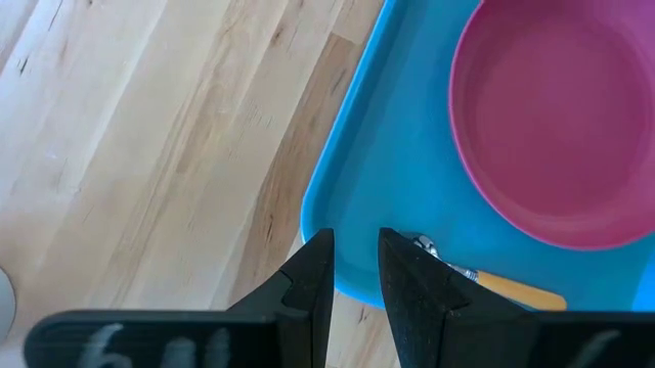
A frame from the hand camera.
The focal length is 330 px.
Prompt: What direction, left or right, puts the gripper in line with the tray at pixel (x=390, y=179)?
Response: right

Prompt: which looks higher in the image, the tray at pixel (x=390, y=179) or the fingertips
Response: the tray at pixel (x=390, y=179)

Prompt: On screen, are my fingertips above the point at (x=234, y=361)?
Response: yes

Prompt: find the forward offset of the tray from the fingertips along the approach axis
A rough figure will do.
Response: 184 mm

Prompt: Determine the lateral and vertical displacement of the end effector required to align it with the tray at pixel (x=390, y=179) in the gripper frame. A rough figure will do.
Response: 43 mm right; 39 mm down

